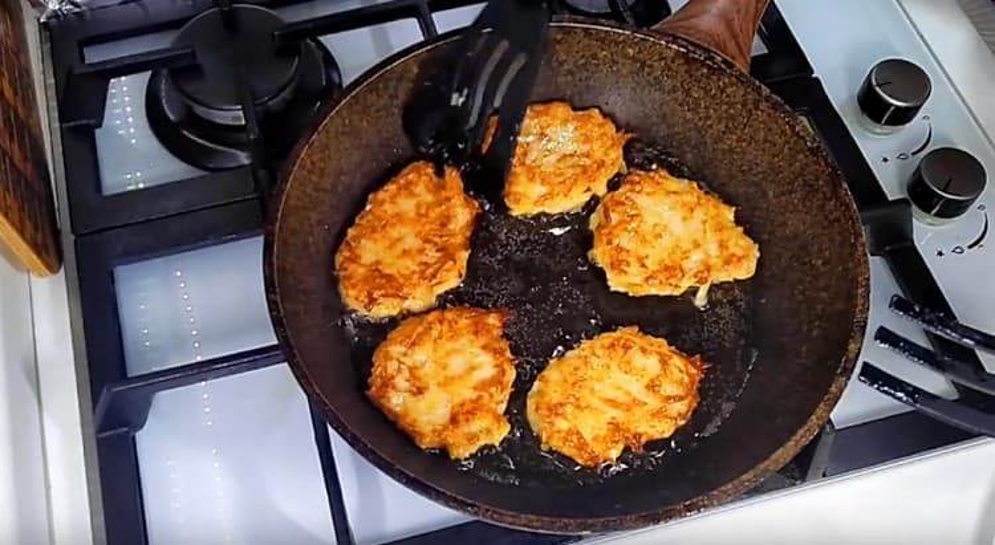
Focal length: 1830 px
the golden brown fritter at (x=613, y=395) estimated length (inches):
3.5
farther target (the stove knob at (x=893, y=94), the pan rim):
stove knob
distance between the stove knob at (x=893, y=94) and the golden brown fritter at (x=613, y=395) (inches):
8.7
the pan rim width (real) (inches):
10.3
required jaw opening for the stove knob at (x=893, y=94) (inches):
1.6
